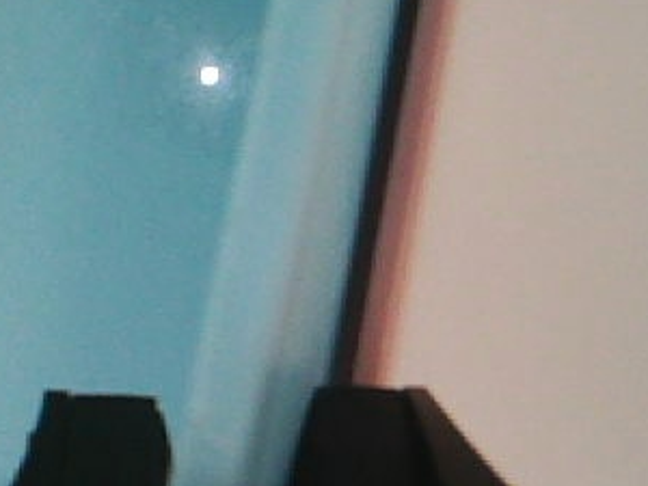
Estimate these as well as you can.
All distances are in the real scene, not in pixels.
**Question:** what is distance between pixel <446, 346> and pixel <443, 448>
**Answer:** 10.2 cm

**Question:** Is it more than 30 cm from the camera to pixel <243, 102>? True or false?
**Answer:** false

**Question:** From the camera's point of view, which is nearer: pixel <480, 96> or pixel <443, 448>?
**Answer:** pixel <443, 448>

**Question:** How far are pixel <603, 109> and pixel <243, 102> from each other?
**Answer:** 6.9 cm

